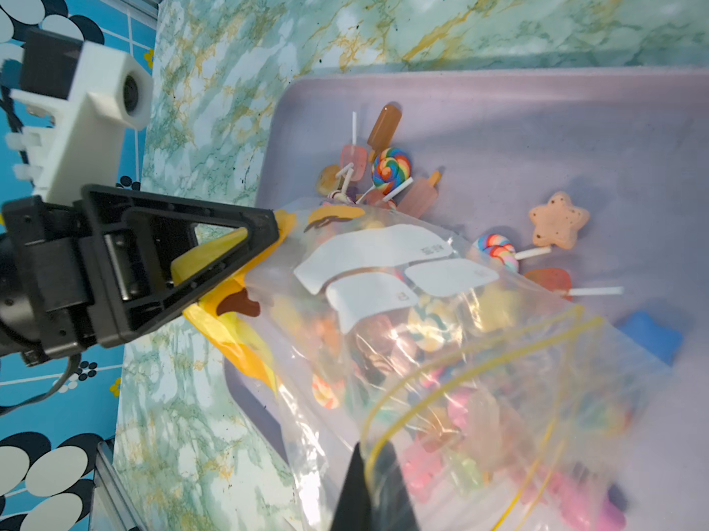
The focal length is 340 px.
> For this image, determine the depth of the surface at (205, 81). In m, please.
0.418
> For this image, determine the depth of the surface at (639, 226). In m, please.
0.138
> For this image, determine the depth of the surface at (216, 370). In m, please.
0.355
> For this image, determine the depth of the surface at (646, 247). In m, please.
0.136
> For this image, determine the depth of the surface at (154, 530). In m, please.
0.444
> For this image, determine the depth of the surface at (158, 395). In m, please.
0.454
